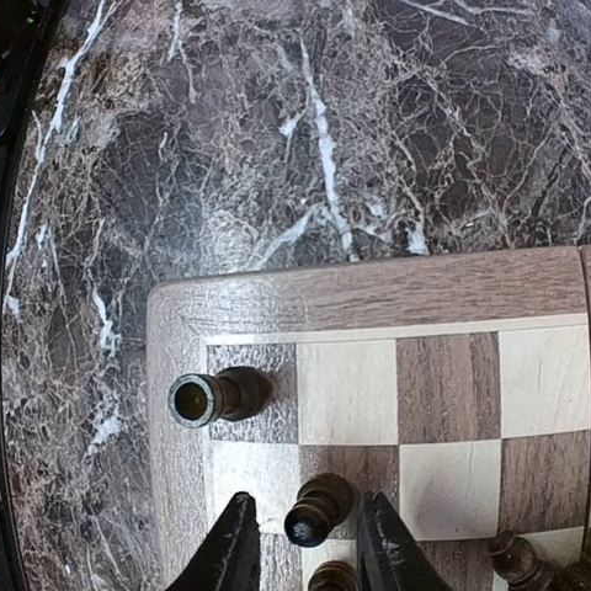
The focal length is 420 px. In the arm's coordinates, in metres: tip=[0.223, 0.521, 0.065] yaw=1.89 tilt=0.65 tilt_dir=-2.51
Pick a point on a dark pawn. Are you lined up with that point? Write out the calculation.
Dark pawn: at (324, 499)
Spot straight below the gripper: (307, 510)
Error right in the image ≈ 0.002 m
Error up in the image ≈ 0.000 m
Image right, in the arm's axes = (cos(yaw), sin(yaw)) = (cos(1.89), sin(1.89)) = (-0.314, 0.949)
Image up, in the arm's axes = (-sin(yaw), cos(yaw)) = (-0.949, -0.314)
Move = error right × image right + error up × image up = 0.002 × (-0.314, 0.949) + 0.000 × (-0.949, -0.314) = (-0.001, 0.002) m
New position = tip + move = (0.223, 0.521) + (-0.001, 0.002) = (0.222, 0.523) m
Length of the move = √((-0.001)² + 0.002²) = 0.002 m
Lined up (within 0.02 m)? 0.002 < 0.02, so yes
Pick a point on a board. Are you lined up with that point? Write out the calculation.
Board: at (445, 382)
Spot straight below the gripper: (307, 510)
Error right in the image ≈ 0.034 m
Error up in the image ≈ 0.031 m
Image right, in the arm's axes = (cos(yaw), sin(yaw)) = (cos(1.89), sin(1.89)) = (-0.314, 0.949)
Image up, in the arm's axes = (-sin(yaw), cos(yaw)) = (-0.949, -0.314)
Move = error right × image right + error up × image up = 0.034 × (-0.314, 0.949) + 0.031 × (-0.949, -0.314) = (-0.040, 0.023) m
New position = tip + move = (0.223, 0.521) + (-0.040, 0.023) = (0.183, 0.544) m
Length of the move = √((-0.040)² + 0.023²) = 0.046 m
Lined up (within 0.02 m)? 0.046 ≥ 0.02, so no
